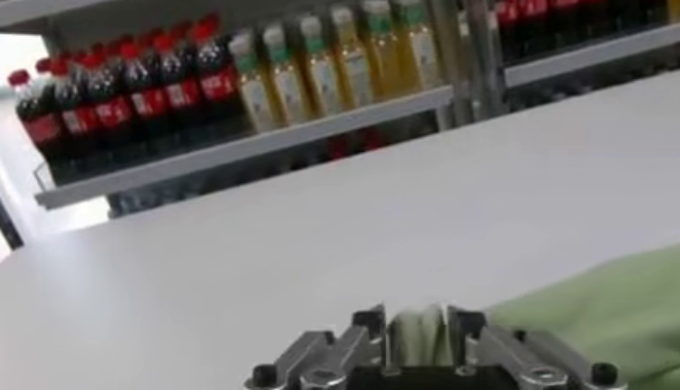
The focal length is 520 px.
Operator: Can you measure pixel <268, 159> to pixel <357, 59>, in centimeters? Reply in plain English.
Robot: Pixel <357, 59> lies at a distance from pixel <268, 159> of about 40.5 cm.
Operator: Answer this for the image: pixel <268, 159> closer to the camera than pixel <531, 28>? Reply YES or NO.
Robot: NO
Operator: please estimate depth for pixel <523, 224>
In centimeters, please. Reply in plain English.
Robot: The camera's distance to pixel <523, 224> comes out to 35.4 cm.
